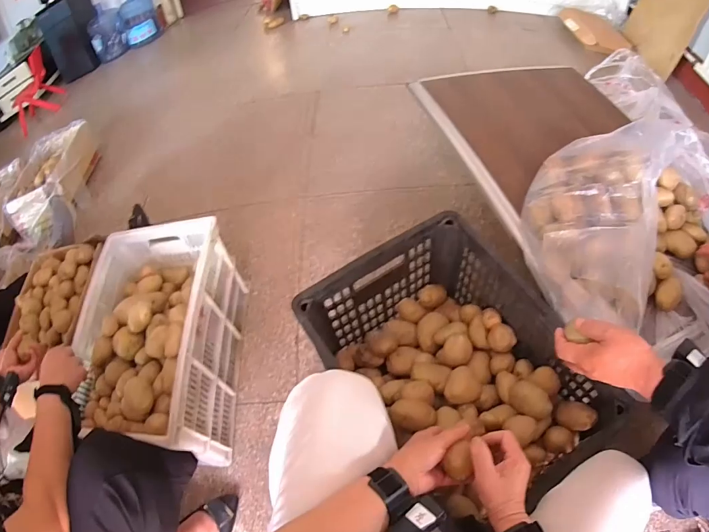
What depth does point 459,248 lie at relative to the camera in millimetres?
789

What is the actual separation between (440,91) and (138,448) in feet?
3.397

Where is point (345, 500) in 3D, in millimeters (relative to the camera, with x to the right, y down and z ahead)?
(-17, 235, 376)

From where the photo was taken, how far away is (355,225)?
3.796ft

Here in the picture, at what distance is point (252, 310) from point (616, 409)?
0.839 m

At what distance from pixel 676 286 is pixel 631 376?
14.49 inches

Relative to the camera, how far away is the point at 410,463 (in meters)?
0.438

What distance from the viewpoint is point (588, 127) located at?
899 mm

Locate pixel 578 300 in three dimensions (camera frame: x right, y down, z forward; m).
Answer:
(0.361, 0.048, 0.608)

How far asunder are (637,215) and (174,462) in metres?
0.865

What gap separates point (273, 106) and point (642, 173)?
137.7cm

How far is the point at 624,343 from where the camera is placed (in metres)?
0.385

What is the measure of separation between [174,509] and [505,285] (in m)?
0.673

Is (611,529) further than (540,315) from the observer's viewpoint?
No

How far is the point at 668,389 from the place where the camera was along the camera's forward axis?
0.339 metres

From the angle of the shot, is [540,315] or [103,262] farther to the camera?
[103,262]

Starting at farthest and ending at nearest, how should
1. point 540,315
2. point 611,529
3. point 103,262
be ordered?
1. point 103,262
2. point 540,315
3. point 611,529

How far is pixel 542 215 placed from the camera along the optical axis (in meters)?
0.709

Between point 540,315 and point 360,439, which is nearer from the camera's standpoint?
point 360,439

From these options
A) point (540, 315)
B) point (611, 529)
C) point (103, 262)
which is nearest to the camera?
point (611, 529)

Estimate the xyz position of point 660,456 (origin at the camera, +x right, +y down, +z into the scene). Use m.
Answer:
(0.368, 0.224, 0.365)

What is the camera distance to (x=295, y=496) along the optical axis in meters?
0.418

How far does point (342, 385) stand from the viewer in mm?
500
